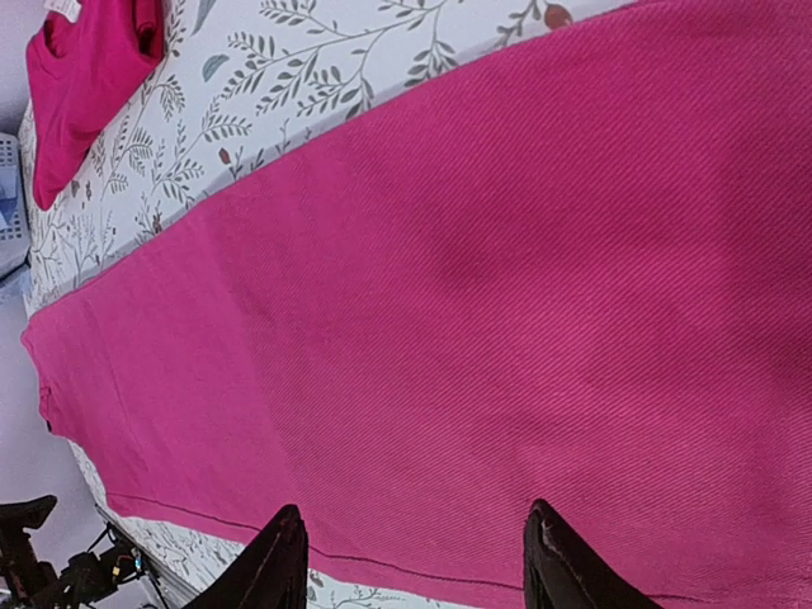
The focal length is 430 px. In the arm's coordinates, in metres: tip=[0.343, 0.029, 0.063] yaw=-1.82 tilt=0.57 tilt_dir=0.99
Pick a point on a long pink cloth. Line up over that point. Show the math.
Long pink cloth: pixel (525, 284)
Where the gripper would land: (495, 423)
Offset right in the picture ~ 0.007 m
Offset up in the picture ~ 0.047 m
Picture right, in the arm's axes = (cos(yaw), sin(yaw)) = (cos(-1.82), sin(-1.82)) = (-0.247, -0.969)
Picture up, in the arm's axes = (-sin(yaw), cos(yaw)) = (0.969, -0.247)
Move = offset right * picture right + offset up * picture up = 0.007 * (-0.247, -0.969) + 0.047 * (0.969, -0.247) = (0.044, -0.018) m
Goal = tip + move = (0.343, 0.029) + (0.044, -0.018) = (0.387, 0.011) m
Distance to move = sqrt(0.044**2 + (-0.018)**2) = 0.048 m
Already lined up (within 0.02 m)? 0.048 >= 0.02, so no
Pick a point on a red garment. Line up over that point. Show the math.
Red garment: pixel (89, 64)
Where the gripper would land: (495, 423)
Offset right in the picture ~ -0.249 m
Offset up in the picture ~ 0.176 m
Picture right, in the arm's axes = (cos(yaw), sin(yaw)) = (cos(-1.82), sin(-1.82)) = (-0.247, -0.969)
Picture up, in the arm's axes = (-sin(yaw), cos(yaw)) = (0.969, -0.247)
Move = offset right * picture right + offset up * picture up = -0.249 * (-0.247, -0.969) + 0.176 * (0.969, -0.247) = (0.232, 0.198) m
Goal = tip + move = (0.343, 0.029) + (0.232, 0.198) = (0.575, 0.227) m
Distance to move = sqrt(0.232**2 + 0.198**2) = 0.305 m
Already lined up (within 0.02 m)? 0.305 >= 0.02, so no
